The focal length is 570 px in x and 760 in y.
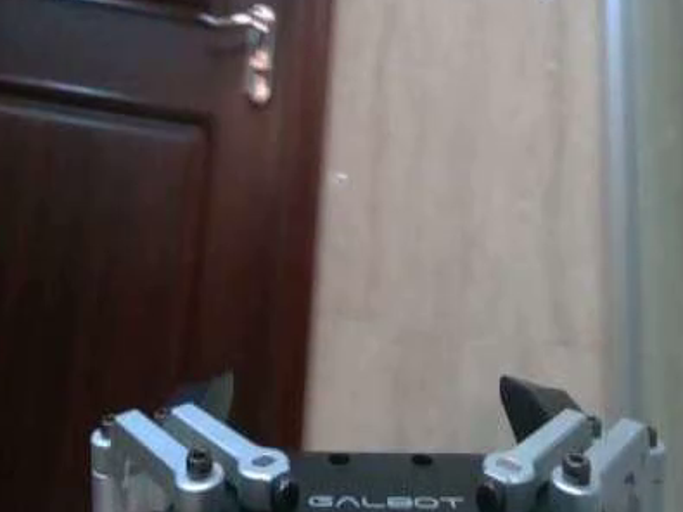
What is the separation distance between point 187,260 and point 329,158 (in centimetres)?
27.9

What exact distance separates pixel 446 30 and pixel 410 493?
3.067ft

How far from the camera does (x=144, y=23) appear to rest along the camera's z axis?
1.005m

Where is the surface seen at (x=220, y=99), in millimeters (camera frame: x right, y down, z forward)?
(-219, -214, 1008)

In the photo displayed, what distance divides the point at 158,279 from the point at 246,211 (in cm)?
17.2

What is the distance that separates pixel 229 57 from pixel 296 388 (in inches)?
18.72

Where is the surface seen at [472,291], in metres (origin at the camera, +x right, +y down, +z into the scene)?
(0.216, 0.042, 0.927)

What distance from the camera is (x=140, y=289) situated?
952 millimetres

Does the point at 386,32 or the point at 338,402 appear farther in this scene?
the point at 386,32

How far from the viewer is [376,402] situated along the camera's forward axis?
0.881 metres

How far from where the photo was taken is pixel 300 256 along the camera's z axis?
876mm

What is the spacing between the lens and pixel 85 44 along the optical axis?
38.77 inches

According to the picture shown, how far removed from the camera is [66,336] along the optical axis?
3.046 ft

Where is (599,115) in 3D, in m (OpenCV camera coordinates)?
(0.468, -0.193, 1.007)

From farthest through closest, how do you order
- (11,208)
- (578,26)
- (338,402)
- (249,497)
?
(578,26), (11,208), (338,402), (249,497)

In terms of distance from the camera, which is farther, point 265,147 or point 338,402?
point 265,147

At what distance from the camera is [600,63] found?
1.020 m

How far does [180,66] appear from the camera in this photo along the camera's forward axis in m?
1.005

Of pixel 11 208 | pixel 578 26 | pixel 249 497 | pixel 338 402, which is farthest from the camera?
pixel 578 26

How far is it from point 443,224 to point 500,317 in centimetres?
14.7

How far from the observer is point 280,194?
0.896 meters

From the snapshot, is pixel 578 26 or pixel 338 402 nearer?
pixel 338 402

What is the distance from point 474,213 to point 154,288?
549 mm
